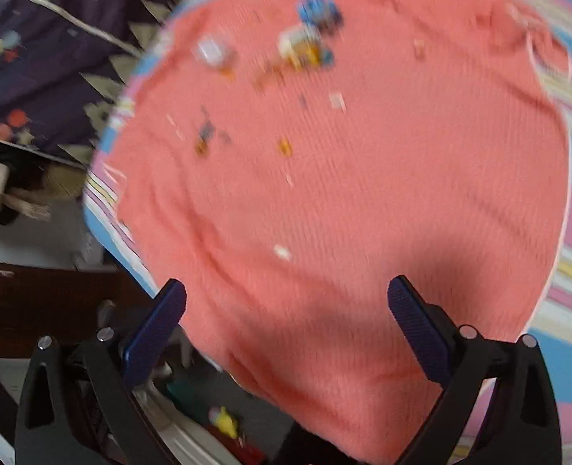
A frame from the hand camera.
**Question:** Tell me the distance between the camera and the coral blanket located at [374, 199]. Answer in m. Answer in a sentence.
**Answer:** The depth is 0.246 metres.

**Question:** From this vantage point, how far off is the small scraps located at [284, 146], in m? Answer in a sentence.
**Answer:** It's about 0.299 metres away.

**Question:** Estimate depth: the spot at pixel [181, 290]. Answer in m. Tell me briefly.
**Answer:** Roughly 0.105 metres.

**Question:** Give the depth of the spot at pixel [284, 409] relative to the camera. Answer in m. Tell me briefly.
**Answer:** 0.246 metres or so.

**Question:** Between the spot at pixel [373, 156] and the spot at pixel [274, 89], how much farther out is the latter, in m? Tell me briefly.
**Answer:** 0.069 metres behind.

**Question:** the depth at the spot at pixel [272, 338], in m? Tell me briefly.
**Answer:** Estimated at 0.254 metres.

